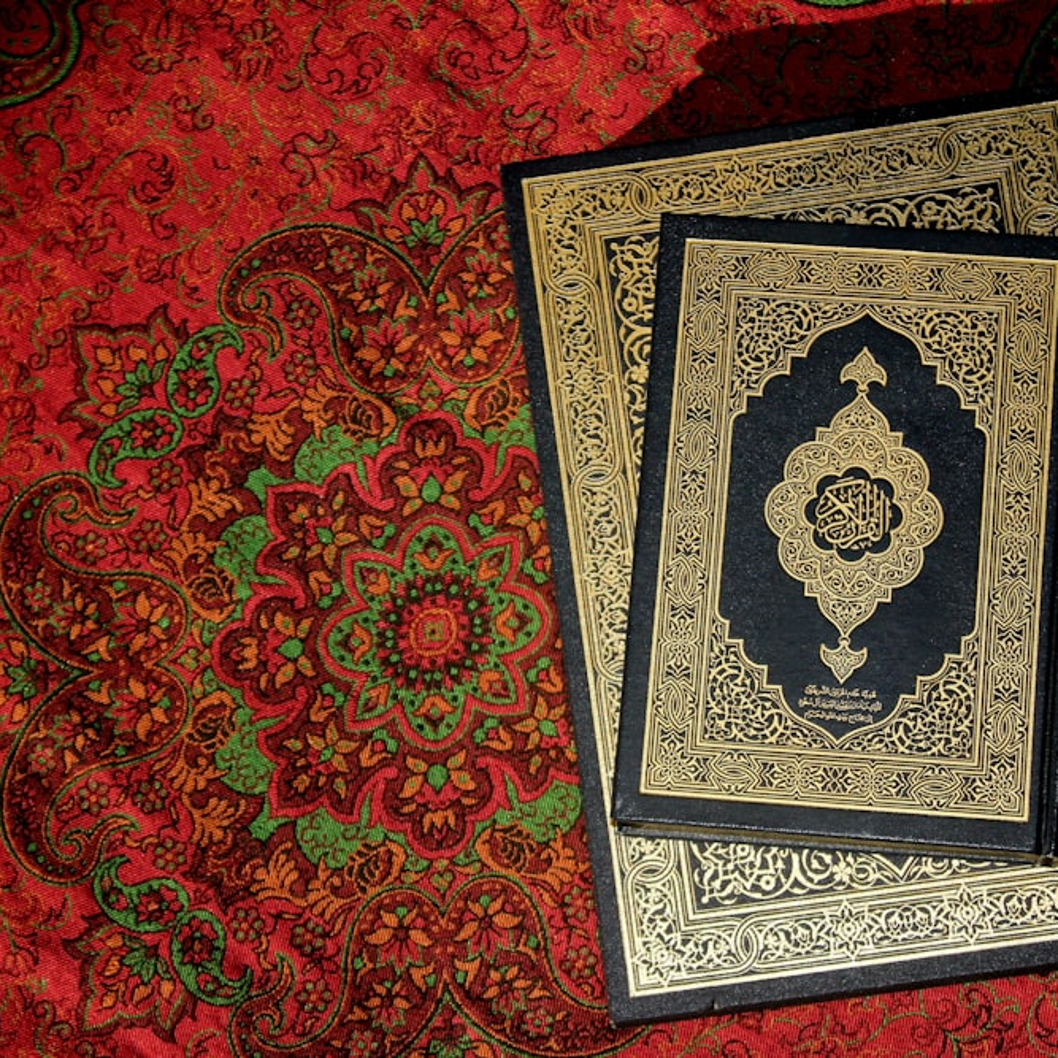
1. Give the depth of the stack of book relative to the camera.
roughly 42.5 cm
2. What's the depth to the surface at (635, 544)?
roughly 43.1 cm
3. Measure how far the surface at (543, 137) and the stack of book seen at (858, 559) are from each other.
roughly 17.1 cm
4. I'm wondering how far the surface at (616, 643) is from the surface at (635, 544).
roughly 2.9 cm
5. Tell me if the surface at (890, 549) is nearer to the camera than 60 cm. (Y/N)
Y
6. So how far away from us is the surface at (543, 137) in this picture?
roughly 48.3 cm
